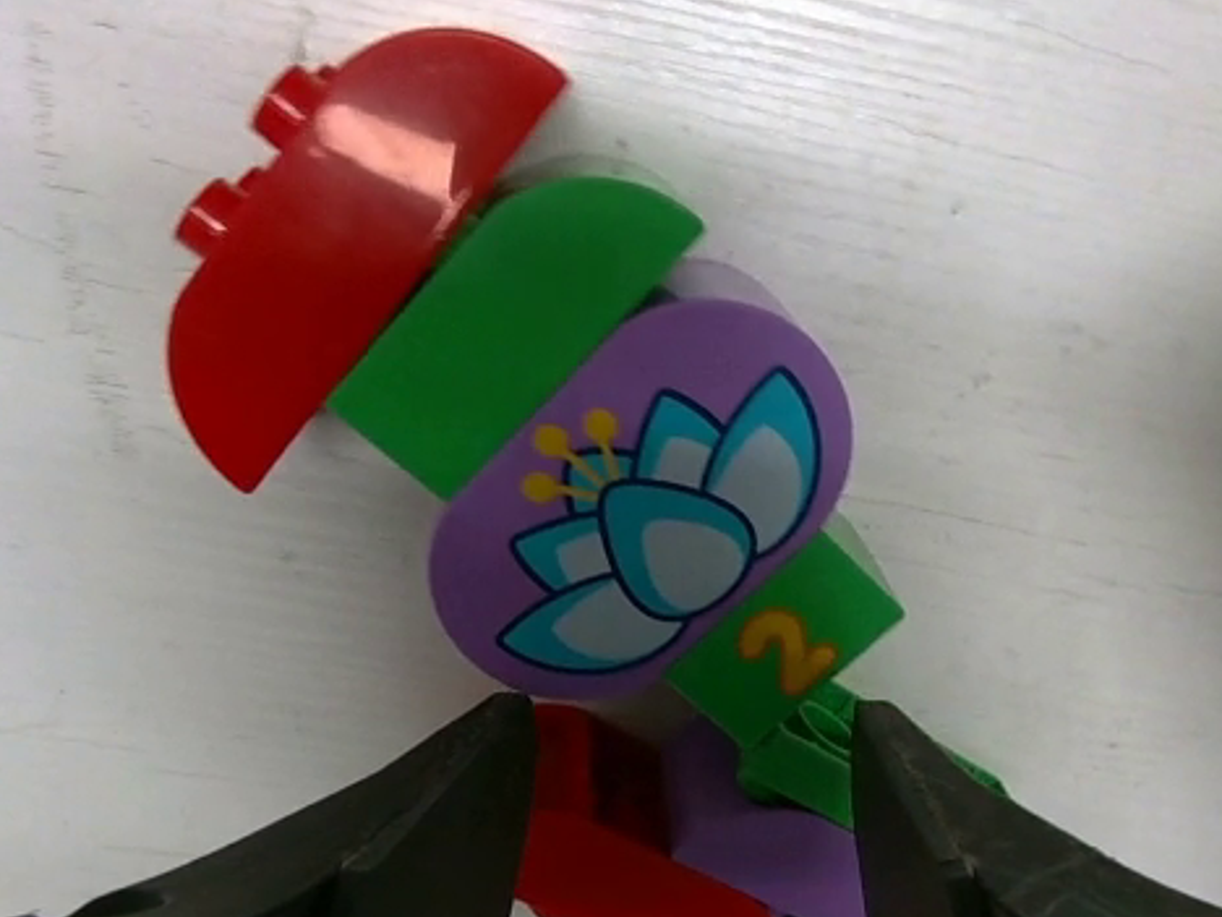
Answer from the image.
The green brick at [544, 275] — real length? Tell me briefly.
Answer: Tip to tip, the green brick at [544, 275] measures about 0.044 metres.
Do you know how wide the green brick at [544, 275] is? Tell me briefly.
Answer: The true width of the green brick at [544, 275] is 0.019 metres.
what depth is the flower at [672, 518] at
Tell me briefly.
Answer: The range from the camera to the flower at [672, 518] is 0.133 metres.
